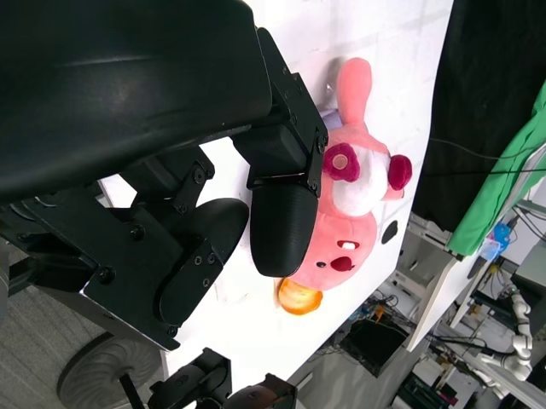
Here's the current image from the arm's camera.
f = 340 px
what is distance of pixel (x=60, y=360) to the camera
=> Pixel (x=60, y=360) sits about 119.4 centimeters away.
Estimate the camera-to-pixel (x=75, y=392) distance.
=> 126.6 centimeters or so.
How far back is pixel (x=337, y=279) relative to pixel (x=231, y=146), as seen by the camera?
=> Something like 5.8 centimeters.
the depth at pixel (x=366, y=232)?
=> I'd say 34.5 centimeters.
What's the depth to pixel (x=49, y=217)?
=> It's 6.7 centimeters away.
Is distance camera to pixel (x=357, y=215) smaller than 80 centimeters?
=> yes
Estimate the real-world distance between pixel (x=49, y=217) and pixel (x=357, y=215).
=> Somewhere around 29.0 centimeters.
